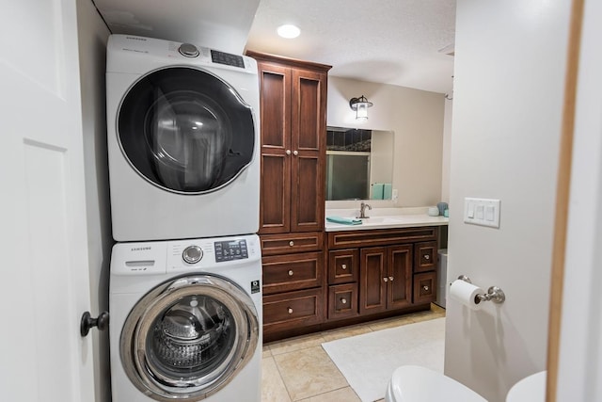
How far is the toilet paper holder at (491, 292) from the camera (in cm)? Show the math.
Edges: (457, 279), (505, 295)
Physical span ~ 21.3 cm
Span in the image = sqrt((505 - 457)**2 + (295 - 279)**2) = 51 px
Focal length ~ 280 px
Depth = focal length * physical span / span in the image = 280 * 21.3 / 51 = 116.9 cm
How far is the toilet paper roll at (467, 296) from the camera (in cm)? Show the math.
Edges: (449, 286), (481, 302)
Physical span ~ 15.6 cm
Span in the image = sqrt((481 - 449)**2 + (302 - 286)**2) = 36 px
Depth = focal length * physical span / span in the image = 280 * 15.6 / 36 = 121.3 cm
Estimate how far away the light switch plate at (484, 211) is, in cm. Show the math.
Edges: (463, 213), (500, 212)
Physical span ~ 16.0 cm
Span in the image = sqrt((500 - 463)**2 + (213 - 212)**2) = 37 px
Depth = focal length * physical span / span in the image = 280 * 16.0 / 37 = 121.1 cm
